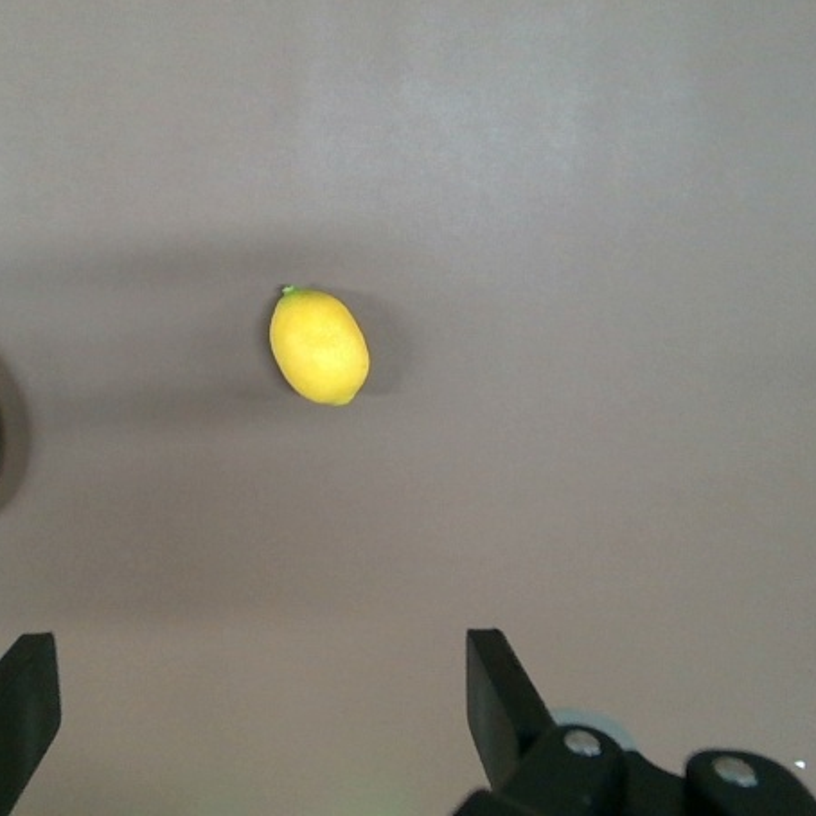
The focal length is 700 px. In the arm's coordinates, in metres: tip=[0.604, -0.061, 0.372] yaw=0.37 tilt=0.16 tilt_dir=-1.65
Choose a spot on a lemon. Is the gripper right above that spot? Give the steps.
Lemon: at (319, 347)
Spot straight below the gripper: (321, 355)
Error right in the picture: about -0.001 m
Error up in the picture: about 0.006 m
Picture right, in the arm's axes = (cos(yaw), sin(yaw)) = (cos(0.37), sin(0.37)) = (0.932, 0.362)
Picture up, in the arm's axes = (-sin(yaw), cos(yaw)) = (-0.362, 0.932)
Move = error right * picture right + error up * picture up = -0.001 * (0.932, 0.362) + 0.006 * (-0.362, 0.932) = (-0.003, 0.005) m
Goal = tip + move = (0.604, -0.061) + (-0.003, 0.005) = (0.601, -0.056) m
Length of the move = sqrt((-0.003)^2 + 0.005^2) = 0.006 m
Lined up (within 0.02 m)? 0.006 < 0.02, so yes
